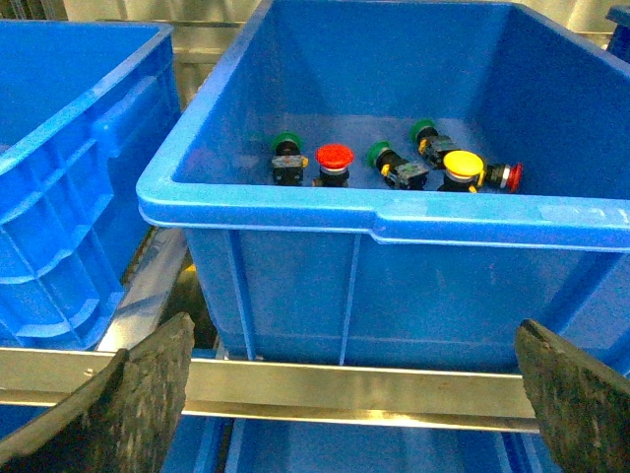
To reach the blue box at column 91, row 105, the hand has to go left.
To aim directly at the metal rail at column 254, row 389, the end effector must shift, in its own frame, down.
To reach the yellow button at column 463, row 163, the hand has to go right.
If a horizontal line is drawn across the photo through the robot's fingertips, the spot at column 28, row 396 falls below it.
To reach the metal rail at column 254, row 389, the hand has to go left.
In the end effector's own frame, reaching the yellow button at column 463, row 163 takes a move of 14.4 cm to the right, 6.2 cm down and 30.9 cm forward.
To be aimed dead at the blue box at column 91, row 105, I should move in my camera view up.
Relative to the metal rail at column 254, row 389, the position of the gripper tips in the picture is higher.
